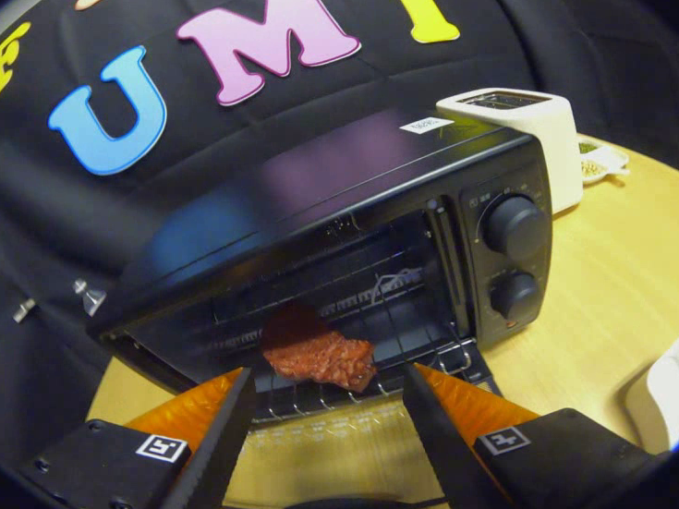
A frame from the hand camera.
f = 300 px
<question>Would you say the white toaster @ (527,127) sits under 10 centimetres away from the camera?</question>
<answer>No.</answer>
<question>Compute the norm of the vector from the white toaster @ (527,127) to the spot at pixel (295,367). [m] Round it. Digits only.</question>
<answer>0.32</answer>
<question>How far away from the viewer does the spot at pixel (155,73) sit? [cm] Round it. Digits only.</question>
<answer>47</answer>
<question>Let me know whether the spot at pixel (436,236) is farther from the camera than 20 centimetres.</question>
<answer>No.</answer>
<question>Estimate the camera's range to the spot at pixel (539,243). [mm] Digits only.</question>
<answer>139</answer>
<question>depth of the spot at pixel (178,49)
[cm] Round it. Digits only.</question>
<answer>45</answer>
